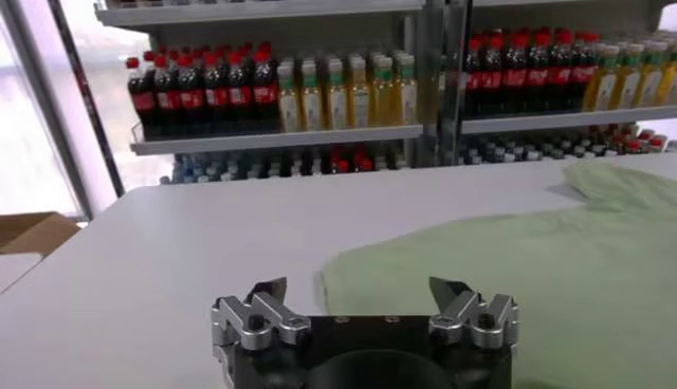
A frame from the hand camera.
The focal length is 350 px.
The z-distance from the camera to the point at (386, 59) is 102.1 cm.
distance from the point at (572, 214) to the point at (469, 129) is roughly 69.9 cm
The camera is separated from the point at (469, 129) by 107.4 cm.
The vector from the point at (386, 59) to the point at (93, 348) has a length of 97.3 cm.
